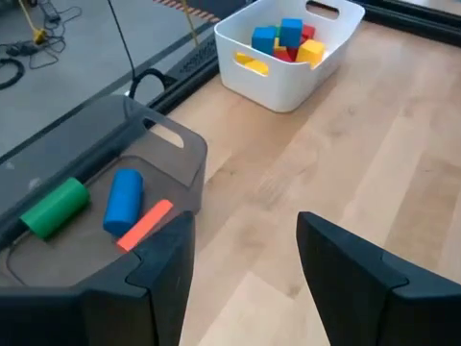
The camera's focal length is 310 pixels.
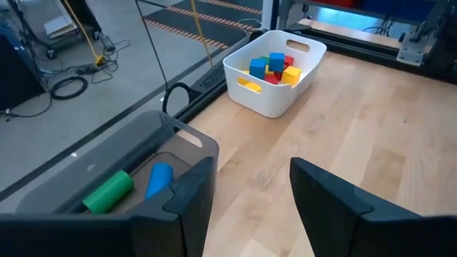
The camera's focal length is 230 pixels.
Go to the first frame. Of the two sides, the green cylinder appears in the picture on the left.
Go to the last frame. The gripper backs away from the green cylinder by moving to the right.
